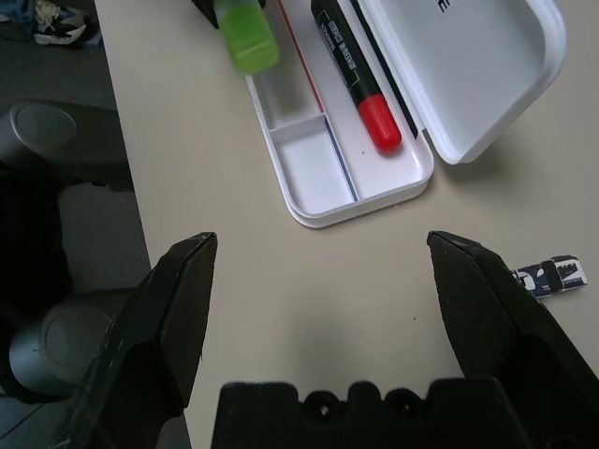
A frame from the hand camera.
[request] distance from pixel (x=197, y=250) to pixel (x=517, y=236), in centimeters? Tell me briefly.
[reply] The segment joining pixel (x=197, y=250) and pixel (x=517, y=236) has a length of 18.1 cm.
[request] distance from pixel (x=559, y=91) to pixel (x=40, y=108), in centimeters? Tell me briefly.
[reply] The segment joining pixel (x=559, y=91) and pixel (x=40, y=108) has a length of 47.8 cm.
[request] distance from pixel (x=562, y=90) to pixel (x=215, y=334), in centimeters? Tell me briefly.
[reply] The segment joining pixel (x=562, y=90) and pixel (x=215, y=334) has a length of 25.6 cm.
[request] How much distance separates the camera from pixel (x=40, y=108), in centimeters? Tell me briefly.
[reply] Along the camera's viewing axis, pixel (x=40, y=108) is 40.0 cm out.
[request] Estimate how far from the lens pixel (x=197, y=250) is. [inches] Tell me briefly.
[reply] The z-distance from the camera to pixel (x=197, y=250) is 4.1 in.
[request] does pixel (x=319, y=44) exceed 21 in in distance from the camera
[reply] no
